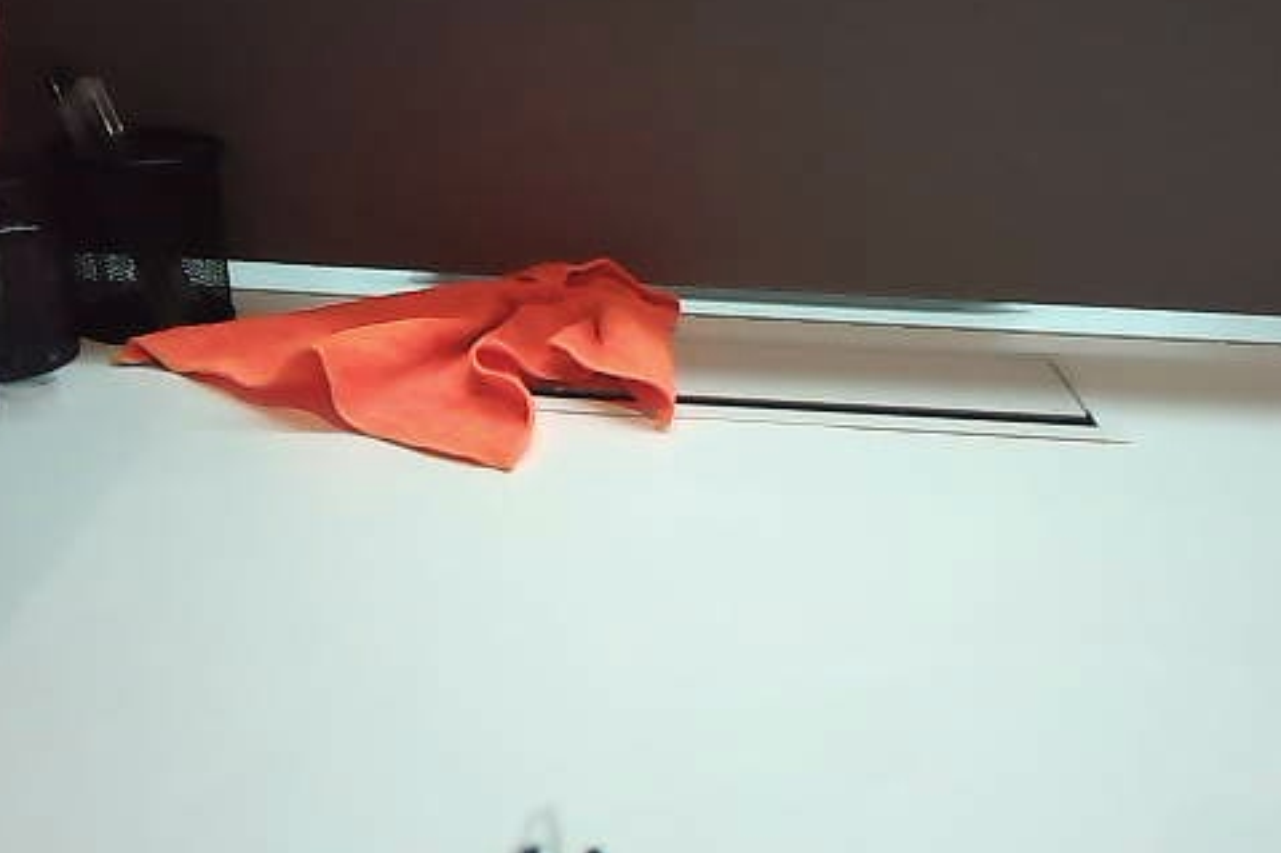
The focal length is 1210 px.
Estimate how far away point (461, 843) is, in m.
0.336
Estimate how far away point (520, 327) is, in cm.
64.6
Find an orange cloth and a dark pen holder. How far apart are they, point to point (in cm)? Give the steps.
Orange cloth: pixel (434, 367), depth ≈ 61.1 cm
Dark pen holder: pixel (137, 201), depth ≈ 63.1 cm
Gap across the image ≈ 17.9 cm
Depth gap = 63.1 - 61.1 = 2.0 cm
Total distance = √(gap across the image² + depth gap²) = √(17.9² + 2.0²) = 18.0 cm
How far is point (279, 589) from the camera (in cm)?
44.7
